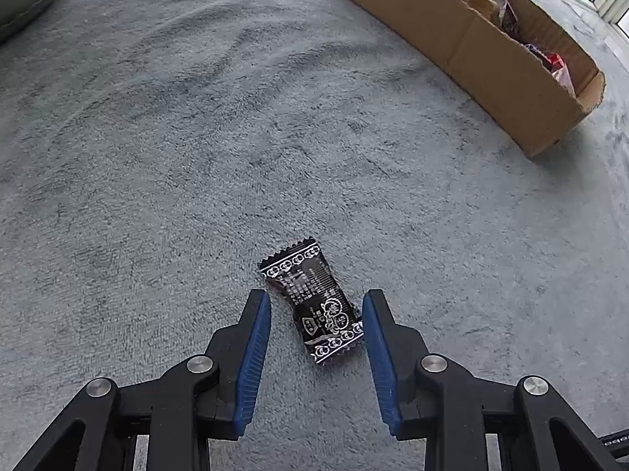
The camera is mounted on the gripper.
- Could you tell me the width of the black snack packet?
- 2.1 centimetres
